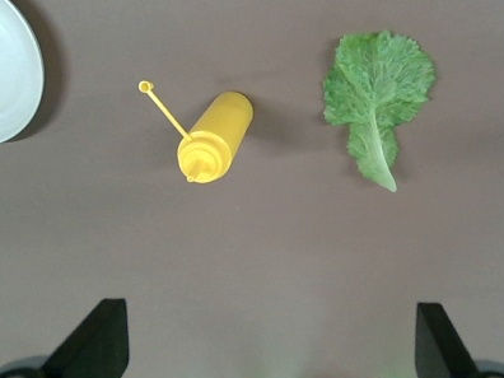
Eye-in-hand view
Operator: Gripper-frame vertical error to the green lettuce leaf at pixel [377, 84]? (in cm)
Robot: up by 7.0 cm
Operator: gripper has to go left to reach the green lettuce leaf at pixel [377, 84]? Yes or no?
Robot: no
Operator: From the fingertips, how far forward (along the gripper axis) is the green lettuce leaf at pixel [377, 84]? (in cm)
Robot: approximately 36.6 cm
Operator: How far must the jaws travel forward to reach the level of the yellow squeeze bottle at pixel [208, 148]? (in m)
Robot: approximately 0.256 m
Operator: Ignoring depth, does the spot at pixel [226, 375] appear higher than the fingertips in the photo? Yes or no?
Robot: no
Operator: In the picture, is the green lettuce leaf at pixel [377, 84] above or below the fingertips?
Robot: above
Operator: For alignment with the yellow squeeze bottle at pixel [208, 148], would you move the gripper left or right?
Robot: left
